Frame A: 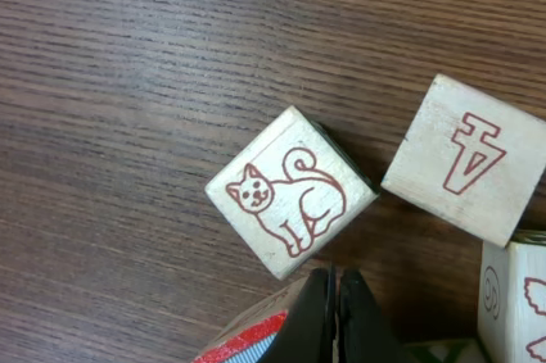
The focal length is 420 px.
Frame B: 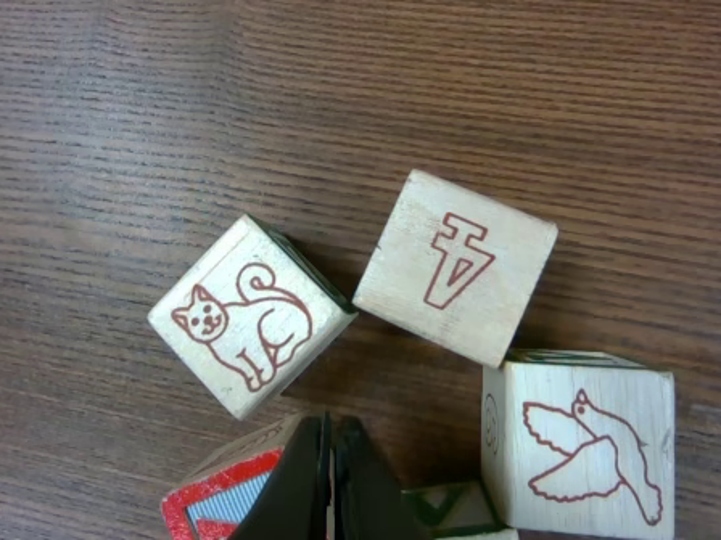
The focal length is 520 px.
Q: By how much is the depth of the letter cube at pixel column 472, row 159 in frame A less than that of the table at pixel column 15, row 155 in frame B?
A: 55 millimeters
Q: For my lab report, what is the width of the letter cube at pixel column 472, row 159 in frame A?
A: Approximately 30 millimeters
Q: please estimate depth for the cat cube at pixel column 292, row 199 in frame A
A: Approximately 97 millimeters
